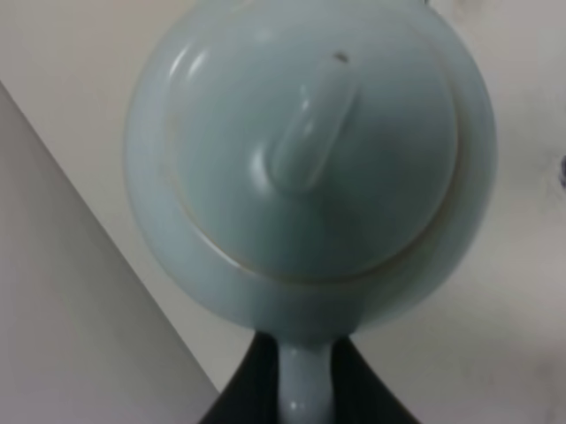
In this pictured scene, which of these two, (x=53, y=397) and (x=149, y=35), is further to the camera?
(x=53, y=397)

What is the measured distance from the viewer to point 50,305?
395 mm

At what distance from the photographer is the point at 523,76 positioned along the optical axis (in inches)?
8.04

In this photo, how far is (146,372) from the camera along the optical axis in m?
0.384

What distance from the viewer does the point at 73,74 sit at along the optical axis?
1.239ft

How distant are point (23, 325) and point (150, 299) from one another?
0.289 ft

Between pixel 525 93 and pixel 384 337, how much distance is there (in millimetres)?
138

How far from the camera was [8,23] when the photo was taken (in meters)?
0.410

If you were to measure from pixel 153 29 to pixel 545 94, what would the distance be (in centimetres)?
22.0

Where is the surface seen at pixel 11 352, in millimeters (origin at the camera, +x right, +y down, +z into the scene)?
(-190, 94, 371)

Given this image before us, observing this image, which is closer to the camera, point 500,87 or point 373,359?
point 500,87

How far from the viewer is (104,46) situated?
349 mm

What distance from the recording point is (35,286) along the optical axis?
0.400 metres

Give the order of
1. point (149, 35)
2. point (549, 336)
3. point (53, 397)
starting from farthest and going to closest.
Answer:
point (53, 397)
point (149, 35)
point (549, 336)

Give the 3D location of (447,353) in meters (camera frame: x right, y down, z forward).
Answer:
(0.077, 0.066, 0.259)

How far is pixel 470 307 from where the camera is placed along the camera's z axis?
24.5 cm

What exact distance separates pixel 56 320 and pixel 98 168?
0.114 meters

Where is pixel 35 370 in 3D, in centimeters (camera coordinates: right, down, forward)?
(-17.2, 10.6, 36.9)

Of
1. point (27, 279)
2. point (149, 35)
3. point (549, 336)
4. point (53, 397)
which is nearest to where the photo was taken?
point (549, 336)

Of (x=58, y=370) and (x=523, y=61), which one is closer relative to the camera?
(x=523, y=61)

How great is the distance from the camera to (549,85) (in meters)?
0.200

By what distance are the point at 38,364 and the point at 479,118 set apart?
325 millimetres

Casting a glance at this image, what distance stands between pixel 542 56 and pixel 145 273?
0.971 ft
